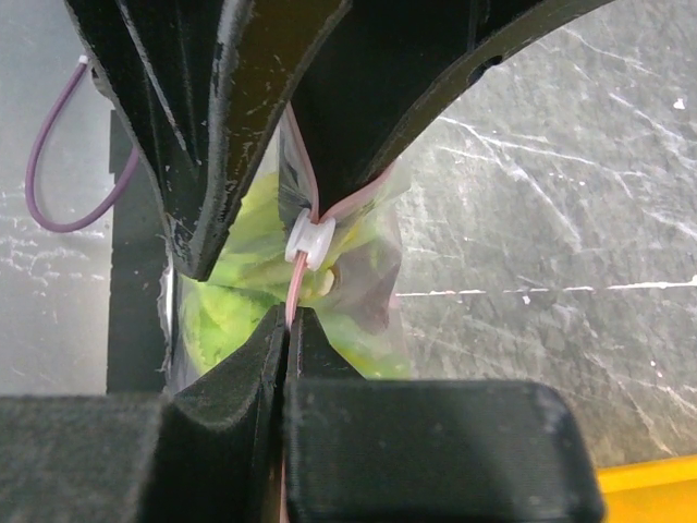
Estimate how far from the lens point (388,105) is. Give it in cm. 11.9cm.
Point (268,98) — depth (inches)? 3.4in.
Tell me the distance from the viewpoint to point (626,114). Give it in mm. 485mm.
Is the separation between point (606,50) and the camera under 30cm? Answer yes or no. No.
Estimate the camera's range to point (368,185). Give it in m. 0.135m.
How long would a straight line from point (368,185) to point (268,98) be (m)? 0.053m.
